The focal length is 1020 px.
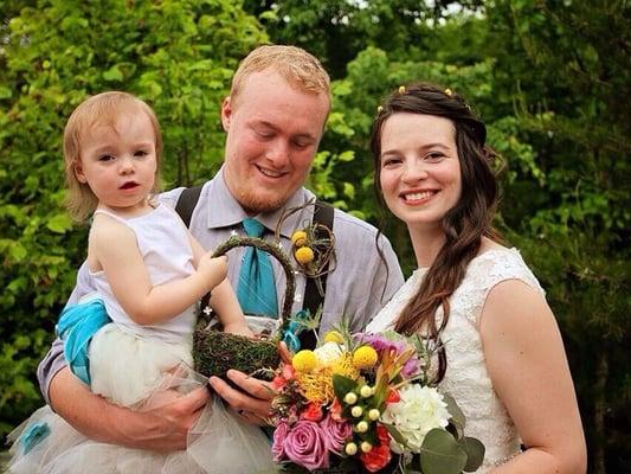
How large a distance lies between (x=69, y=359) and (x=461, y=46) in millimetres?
8865

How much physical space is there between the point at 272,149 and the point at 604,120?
441cm

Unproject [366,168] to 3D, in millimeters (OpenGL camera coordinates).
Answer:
(451, 603, -9029)

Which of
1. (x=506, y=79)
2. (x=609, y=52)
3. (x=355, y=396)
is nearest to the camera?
(x=355, y=396)

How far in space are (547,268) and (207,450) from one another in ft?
14.3

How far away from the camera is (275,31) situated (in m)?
11.0

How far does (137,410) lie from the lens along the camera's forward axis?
3180 mm

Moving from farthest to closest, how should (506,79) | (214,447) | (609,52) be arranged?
1. (506,79)
2. (609,52)
3. (214,447)

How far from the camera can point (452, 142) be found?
311 centimetres

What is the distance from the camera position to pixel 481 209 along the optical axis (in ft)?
10.2

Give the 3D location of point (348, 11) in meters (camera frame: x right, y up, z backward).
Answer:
(0.36, 2.43, -10.98)

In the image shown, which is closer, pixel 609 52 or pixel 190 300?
pixel 190 300

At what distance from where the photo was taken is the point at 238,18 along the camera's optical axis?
7.18 meters

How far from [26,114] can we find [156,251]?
366cm

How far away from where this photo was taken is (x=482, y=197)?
10.3 feet

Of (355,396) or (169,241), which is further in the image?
(169,241)

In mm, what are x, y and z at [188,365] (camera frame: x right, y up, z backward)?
(-396, -402, -3191)

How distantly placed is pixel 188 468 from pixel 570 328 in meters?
4.61

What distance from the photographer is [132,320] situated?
3.18 metres

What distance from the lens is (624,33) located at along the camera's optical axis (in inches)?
266

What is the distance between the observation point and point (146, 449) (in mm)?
3211

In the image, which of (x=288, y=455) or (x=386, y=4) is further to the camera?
(x=386, y=4)

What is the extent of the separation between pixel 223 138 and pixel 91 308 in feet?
11.3
